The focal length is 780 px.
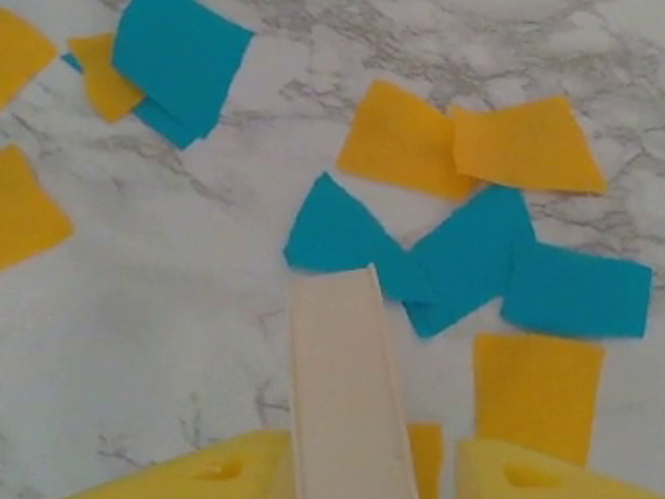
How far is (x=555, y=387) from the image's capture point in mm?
292

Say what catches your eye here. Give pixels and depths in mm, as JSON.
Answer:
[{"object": "cream brush", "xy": [358, 425], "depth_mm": 97}]

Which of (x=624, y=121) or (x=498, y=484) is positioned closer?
(x=498, y=484)

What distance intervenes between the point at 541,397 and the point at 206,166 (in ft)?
0.529

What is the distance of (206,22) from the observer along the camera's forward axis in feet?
1.150

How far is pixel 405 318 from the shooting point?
30.1 cm

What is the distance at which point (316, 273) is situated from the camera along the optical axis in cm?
30.6

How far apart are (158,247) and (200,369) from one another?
0.052m

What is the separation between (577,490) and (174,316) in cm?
23.5

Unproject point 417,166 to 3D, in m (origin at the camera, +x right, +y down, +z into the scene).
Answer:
(0.036, -0.036, 0.329)

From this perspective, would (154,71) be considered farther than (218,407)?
Yes

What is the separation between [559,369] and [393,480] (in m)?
0.219

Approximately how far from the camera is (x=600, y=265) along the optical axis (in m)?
0.313

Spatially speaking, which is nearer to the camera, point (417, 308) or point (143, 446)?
point (143, 446)

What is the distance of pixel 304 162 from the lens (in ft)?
1.076

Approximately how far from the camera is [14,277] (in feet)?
0.983

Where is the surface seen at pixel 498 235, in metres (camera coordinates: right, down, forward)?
(0.068, -0.006, 0.317)

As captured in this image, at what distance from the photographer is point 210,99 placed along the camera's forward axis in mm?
337
